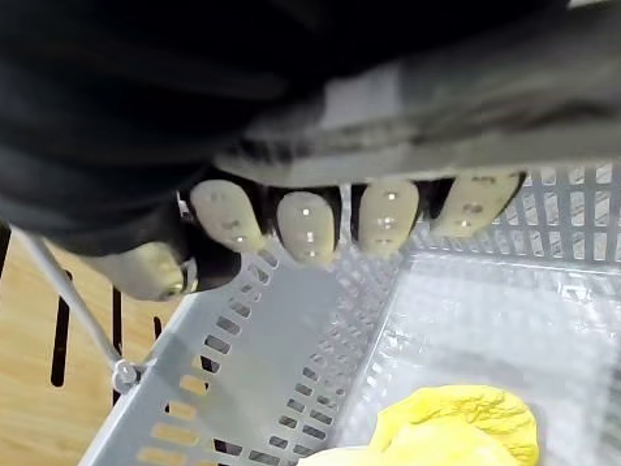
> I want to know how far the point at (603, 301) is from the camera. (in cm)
27.1 cm or so.
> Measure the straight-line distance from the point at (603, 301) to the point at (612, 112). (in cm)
About 29.1 cm.
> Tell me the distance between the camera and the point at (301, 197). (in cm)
Depth: 8.3 cm.
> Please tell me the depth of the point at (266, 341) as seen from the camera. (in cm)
Depth: 25.2 cm.
